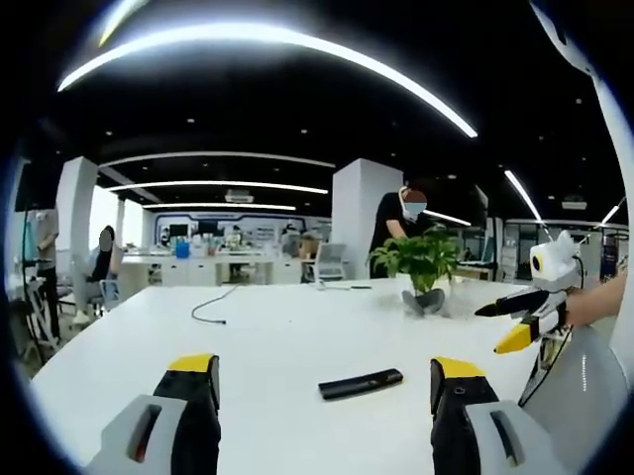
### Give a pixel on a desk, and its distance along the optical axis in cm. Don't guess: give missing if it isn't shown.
(258,346), 43.9 cm

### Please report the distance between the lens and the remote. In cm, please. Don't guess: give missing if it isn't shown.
29.8

